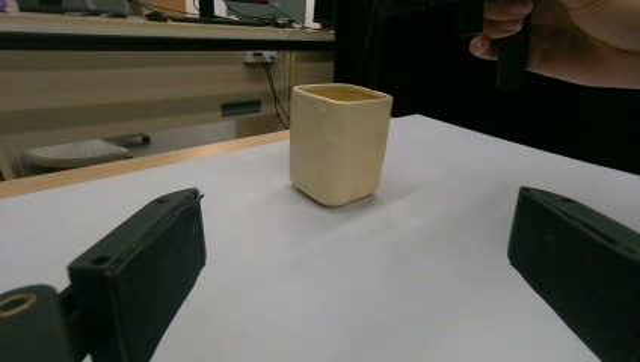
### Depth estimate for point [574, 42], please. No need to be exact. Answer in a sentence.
The z-distance from the camera to point [574, 42] is 27 cm.

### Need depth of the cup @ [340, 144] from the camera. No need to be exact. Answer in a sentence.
Along the camera's viewing axis, the cup @ [340, 144] is 30 cm out.

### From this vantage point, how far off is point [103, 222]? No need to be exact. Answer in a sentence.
The image puts point [103, 222] at a depth of 28 cm.

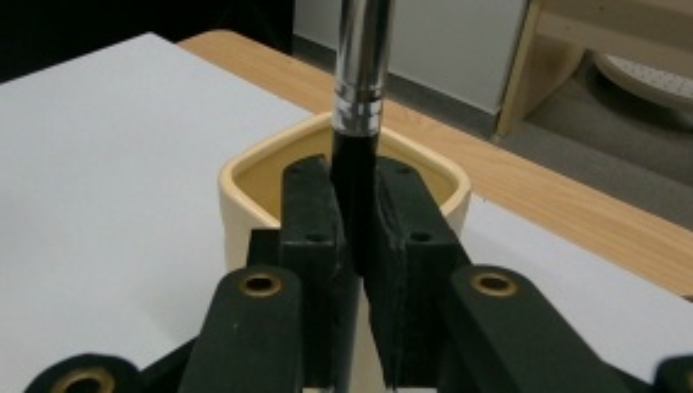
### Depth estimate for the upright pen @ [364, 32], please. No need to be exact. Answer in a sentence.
The z-distance from the camera to the upright pen @ [364, 32] is 8 cm.

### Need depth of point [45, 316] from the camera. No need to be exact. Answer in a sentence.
Along the camera's viewing axis, point [45, 316] is 28 cm out.

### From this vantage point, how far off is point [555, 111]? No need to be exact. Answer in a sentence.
The image puts point [555, 111] at a depth of 170 cm.

